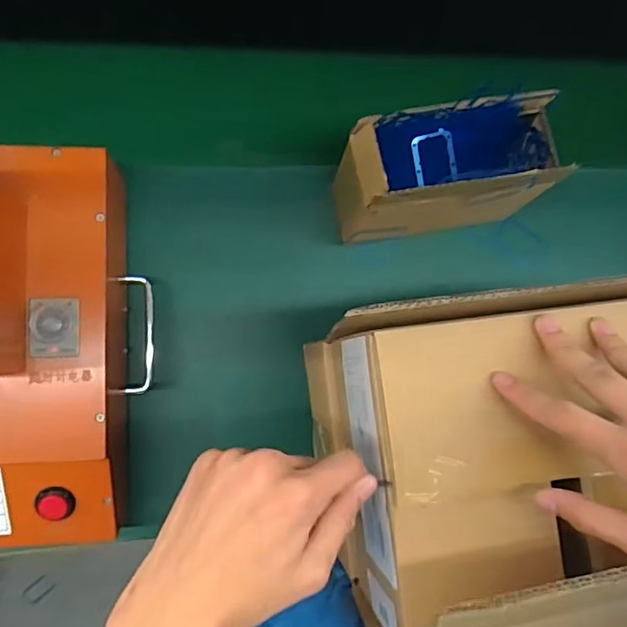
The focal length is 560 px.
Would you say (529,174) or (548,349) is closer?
(548,349)

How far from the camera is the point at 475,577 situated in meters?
0.329

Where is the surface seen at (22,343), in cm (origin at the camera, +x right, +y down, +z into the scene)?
(-23.7, 2.5, 45.2)

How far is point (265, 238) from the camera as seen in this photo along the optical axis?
0.594 meters

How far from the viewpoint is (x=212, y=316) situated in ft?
1.947

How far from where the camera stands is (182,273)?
1.924 feet

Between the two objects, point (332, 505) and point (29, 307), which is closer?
point (332, 505)

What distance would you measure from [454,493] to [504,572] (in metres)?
0.060

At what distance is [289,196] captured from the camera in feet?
1.931

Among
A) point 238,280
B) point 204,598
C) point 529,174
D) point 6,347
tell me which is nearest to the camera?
point 204,598

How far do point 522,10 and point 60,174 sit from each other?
744mm

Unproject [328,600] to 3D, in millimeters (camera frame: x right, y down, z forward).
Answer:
(11, 221, 428)

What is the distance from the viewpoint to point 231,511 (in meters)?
0.270

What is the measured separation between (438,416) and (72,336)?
31.1 centimetres

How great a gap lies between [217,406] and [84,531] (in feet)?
0.551

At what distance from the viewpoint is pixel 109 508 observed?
0.485m

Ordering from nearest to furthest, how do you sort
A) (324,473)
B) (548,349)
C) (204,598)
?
(204,598) < (324,473) < (548,349)

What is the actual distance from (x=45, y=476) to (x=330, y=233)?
0.356 meters

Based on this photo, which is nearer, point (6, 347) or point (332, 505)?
point (332, 505)

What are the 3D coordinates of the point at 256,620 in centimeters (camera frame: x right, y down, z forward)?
(-2.7, 14.4, 26.0)

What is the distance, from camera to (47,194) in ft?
1.541

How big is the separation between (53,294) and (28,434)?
117 millimetres

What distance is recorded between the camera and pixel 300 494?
26.9 cm
